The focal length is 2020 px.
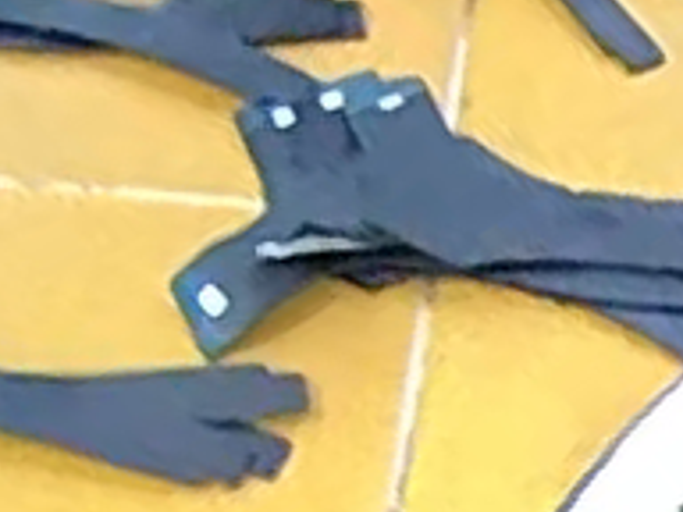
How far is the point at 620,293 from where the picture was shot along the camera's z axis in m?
0.57

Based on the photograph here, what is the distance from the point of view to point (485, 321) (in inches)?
22.44

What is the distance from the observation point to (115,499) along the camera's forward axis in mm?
542

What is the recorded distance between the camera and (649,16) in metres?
0.64

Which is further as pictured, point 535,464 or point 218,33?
point 218,33

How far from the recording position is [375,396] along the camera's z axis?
1.829ft

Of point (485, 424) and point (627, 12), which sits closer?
point (485, 424)

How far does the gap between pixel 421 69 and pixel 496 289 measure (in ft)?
0.30

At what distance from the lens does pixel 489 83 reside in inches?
24.83

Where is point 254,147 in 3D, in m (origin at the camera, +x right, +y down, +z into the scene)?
(-0.026, -0.033, 0.615)

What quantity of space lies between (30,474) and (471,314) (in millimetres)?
127

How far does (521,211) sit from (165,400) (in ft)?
0.38

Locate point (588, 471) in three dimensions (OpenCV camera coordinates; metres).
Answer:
(0.065, 0.057, 0.534)

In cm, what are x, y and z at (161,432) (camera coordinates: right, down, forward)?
(-4.8, 4.7, 55.3)

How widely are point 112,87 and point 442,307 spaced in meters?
0.13

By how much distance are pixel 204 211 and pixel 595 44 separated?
0.447 ft

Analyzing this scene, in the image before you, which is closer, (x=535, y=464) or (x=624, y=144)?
(x=535, y=464)

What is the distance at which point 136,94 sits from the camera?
2.060 feet

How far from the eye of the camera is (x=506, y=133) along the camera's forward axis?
624 millimetres

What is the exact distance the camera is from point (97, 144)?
2.028 ft

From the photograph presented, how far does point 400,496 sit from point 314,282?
7.1cm
